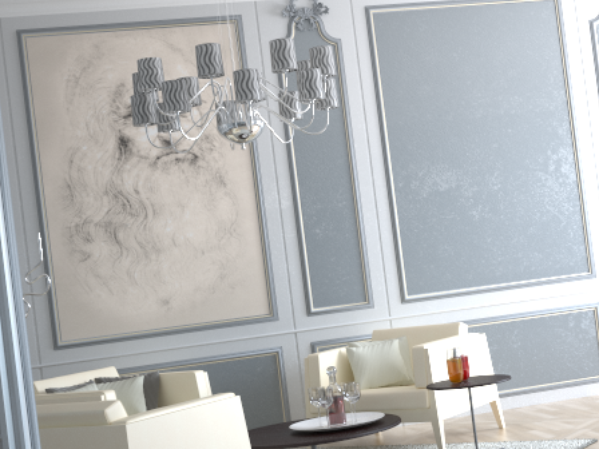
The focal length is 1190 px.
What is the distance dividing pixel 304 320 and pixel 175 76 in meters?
1.63

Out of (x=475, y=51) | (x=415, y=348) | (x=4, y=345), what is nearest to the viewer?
(x=4, y=345)

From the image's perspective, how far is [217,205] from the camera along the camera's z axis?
23.2 ft

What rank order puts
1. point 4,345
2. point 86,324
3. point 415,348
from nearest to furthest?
1. point 4,345
2. point 415,348
3. point 86,324

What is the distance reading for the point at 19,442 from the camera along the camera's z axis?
10.9 ft

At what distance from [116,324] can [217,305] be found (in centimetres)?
58

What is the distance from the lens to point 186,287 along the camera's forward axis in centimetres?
703

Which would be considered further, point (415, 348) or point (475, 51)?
point (475, 51)

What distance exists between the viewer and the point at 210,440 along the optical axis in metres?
4.68

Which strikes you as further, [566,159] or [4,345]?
[566,159]

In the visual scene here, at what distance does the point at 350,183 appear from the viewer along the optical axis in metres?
7.22

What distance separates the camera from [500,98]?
7.41m

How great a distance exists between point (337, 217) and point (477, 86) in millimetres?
1227

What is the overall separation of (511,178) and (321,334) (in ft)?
5.10

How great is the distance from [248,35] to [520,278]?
7.39ft

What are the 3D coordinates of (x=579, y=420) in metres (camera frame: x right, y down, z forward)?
(1.55, 1.09, 6.47)

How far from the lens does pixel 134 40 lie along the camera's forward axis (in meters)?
7.07

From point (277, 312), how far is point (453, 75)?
72.4 inches

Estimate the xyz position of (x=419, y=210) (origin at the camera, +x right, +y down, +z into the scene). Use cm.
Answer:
(74, -9, 728)

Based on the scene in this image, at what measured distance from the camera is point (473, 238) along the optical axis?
733cm

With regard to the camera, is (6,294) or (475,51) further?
(475,51)

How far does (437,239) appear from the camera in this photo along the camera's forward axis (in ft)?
23.9

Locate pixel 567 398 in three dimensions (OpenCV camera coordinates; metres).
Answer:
(1.69, 1.10, 7.37)
